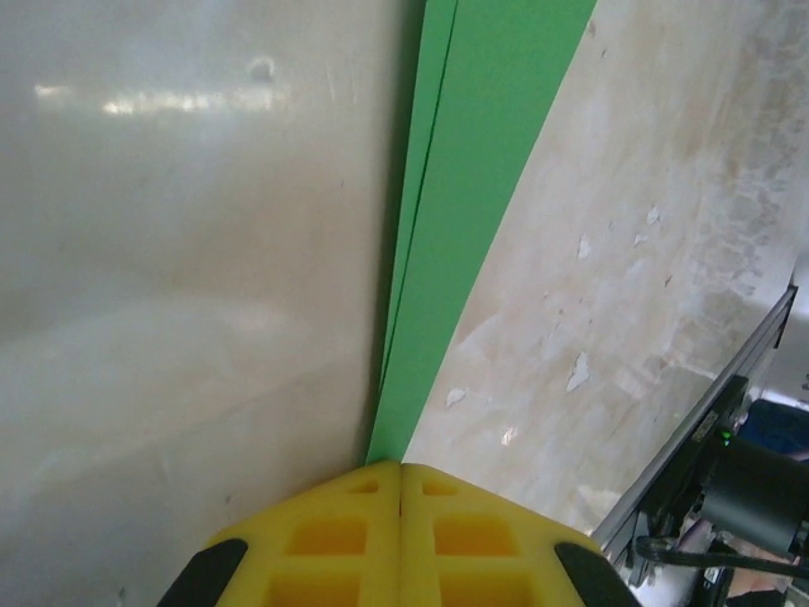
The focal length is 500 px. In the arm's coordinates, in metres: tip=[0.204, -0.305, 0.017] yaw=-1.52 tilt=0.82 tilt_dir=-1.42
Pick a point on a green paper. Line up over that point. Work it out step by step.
Green paper: at (512, 47)
Going straight down, the gripper lands at: (384, 478)
Gap right in the picture ≈ 0.029 m
Gap up in the picture ≈ 0.077 m
Picture right, in the arm's axes = (cos(yaw), sin(yaw)) = (cos(-1.52), sin(-1.52)) = (0.051, -0.999)
Picture up, in the arm's axes = (-sin(yaw), cos(yaw)) = (0.999, 0.051)
Move = gap right * picture right + gap up * picture up = 0.029 * (0.051, -0.999) + 0.077 * (0.999, 0.051) = (0.078, -0.025) m
Goal = tip + move = (0.204, -0.305) + (0.078, -0.025) = (0.282, -0.330) m
Length of the move = sqrt(0.078^2 + (-0.025)^2) = 0.082 m
Already lined up (within 0.02 m)? 0.082 >= 0.02, so no
